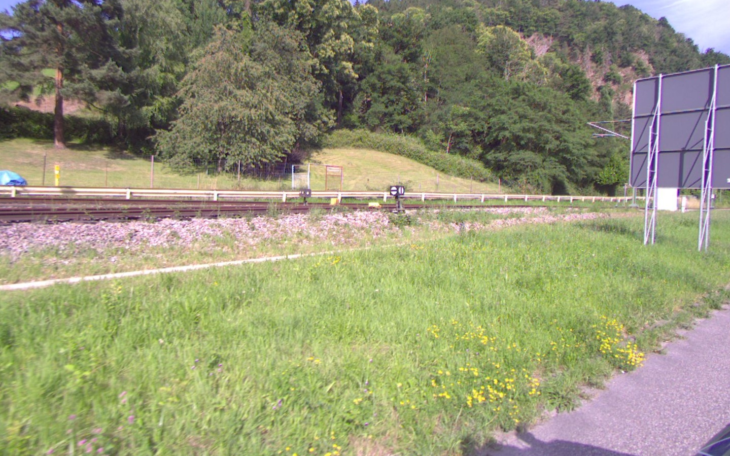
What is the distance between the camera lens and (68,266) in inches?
244

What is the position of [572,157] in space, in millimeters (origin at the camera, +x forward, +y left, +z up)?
(61088, -23862, 7928)

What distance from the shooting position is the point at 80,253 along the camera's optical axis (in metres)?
6.86

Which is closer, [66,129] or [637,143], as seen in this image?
[637,143]

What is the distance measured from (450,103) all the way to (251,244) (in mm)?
62789

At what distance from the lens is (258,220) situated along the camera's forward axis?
10.7 meters

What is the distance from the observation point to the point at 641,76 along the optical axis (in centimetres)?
1517

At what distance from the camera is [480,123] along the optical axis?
66.7 m

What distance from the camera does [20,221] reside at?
790 centimetres

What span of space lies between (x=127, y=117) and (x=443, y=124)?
40462mm

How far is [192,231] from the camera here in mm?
9055

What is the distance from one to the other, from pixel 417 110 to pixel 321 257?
66267 mm

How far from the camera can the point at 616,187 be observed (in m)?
82.7

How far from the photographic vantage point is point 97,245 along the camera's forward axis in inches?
291

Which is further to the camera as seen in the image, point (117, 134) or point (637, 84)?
point (117, 134)

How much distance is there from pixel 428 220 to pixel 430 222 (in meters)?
0.86

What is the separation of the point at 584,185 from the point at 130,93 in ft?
207

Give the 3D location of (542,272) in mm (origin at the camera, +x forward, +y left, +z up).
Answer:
(8038, -2668, -637)

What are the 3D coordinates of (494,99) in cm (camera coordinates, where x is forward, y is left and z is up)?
(6621, -1639, 1589)

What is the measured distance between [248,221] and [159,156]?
109ft

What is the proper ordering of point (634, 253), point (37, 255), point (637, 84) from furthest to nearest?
point (637, 84)
point (634, 253)
point (37, 255)

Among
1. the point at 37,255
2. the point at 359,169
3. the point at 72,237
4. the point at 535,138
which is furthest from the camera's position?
the point at 535,138

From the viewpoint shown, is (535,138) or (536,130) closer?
(535,138)
